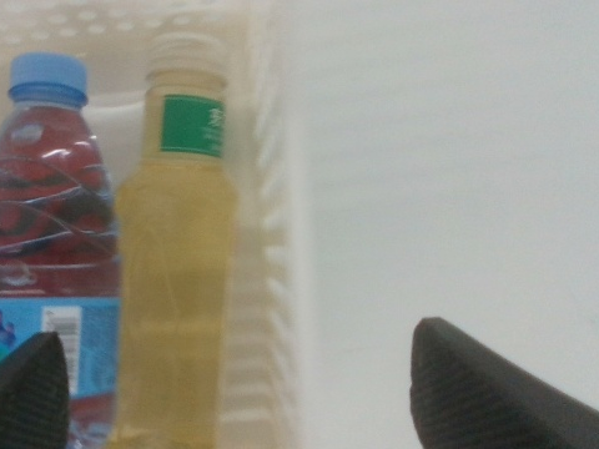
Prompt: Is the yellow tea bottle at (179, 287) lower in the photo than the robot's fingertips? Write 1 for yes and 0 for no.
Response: 0

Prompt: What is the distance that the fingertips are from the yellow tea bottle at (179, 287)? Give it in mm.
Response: 124

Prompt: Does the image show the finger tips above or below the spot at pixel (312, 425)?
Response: above

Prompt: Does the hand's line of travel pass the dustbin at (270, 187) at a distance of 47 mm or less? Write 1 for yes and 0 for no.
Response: 1

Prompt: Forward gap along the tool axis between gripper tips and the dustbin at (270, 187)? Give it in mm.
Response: 200

